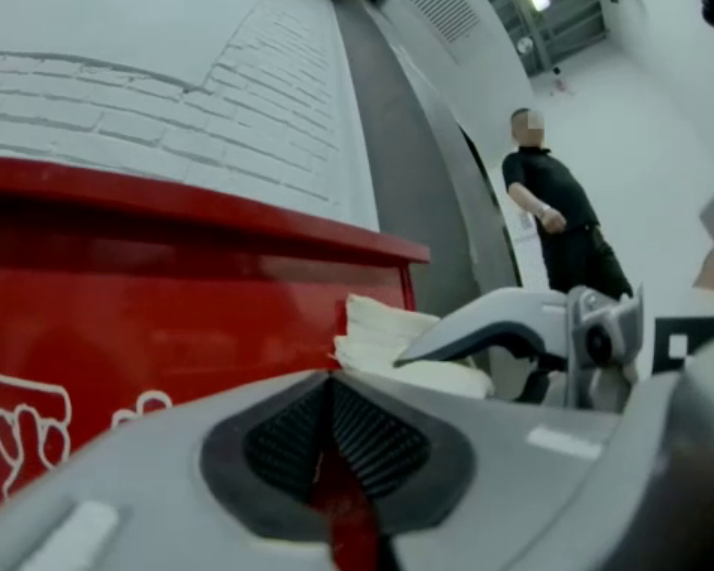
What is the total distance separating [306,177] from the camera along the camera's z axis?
459 mm

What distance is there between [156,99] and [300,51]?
0.63 m

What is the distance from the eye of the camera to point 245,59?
38.6 cm

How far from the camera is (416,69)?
0.64 metres

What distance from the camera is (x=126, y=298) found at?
6.9 cm

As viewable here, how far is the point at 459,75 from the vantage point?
165.6cm

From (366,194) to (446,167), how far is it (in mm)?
206

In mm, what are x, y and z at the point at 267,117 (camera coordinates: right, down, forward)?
(-196, -391, 412)

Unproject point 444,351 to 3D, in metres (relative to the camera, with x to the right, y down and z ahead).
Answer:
(0.054, 0.041, 0.137)

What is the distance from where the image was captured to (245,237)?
114 mm

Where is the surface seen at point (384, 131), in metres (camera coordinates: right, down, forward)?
(0.089, -0.418, 0.541)

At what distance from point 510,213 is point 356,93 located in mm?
2624

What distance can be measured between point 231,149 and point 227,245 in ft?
1.23

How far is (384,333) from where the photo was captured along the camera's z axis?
6.17 inches

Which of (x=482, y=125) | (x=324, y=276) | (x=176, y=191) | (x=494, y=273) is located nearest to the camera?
(x=176, y=191)

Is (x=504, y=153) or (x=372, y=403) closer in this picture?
(x=372, y=403)

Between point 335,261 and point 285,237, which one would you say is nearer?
point 285,237

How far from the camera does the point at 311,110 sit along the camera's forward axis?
521 mm

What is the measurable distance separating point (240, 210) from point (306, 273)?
56 mm

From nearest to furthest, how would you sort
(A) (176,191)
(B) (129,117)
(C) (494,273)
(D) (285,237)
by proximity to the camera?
(A) (176,191)
(D) (285,237)
(B) (129,117)
(C) (494,273)

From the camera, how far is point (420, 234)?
45.8cm

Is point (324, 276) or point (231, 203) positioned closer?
point (231, 203)

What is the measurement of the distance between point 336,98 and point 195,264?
0.82 m
